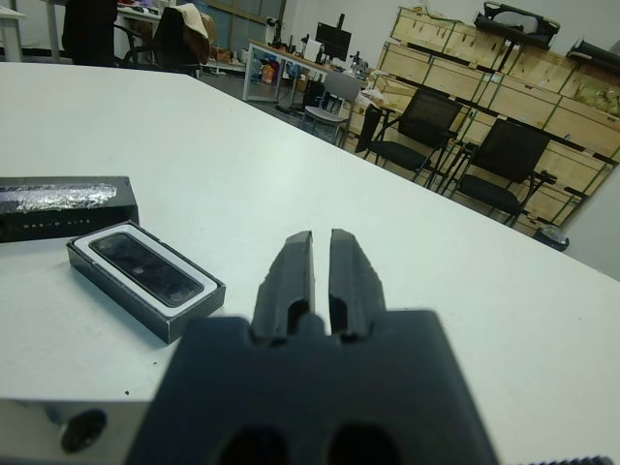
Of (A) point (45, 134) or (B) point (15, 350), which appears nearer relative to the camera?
(B) point (15, 350)

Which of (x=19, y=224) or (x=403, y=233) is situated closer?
(x=19, y=224)

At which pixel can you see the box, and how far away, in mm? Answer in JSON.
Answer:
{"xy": [125, 301], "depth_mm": 187}

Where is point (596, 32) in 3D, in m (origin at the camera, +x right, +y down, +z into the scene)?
(2.252, -1.761, 2.196)

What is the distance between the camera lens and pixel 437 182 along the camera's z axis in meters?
2.730

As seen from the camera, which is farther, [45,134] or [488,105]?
[488,105]

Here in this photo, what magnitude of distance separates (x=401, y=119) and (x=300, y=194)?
8.552 ft

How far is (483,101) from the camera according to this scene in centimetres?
261.1

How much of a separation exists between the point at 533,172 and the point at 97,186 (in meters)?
2.806

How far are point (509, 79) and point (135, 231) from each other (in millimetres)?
3216

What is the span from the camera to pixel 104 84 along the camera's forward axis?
1.843ft

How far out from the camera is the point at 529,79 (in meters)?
2.404

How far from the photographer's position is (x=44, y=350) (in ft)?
0.519

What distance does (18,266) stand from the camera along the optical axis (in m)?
0.195

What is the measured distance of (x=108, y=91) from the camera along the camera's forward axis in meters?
0.538

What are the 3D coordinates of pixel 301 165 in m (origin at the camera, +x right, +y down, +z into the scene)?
(-0.033, -0.151, 0.521)

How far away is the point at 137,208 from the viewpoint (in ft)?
0.816

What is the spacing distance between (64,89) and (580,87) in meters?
3.215
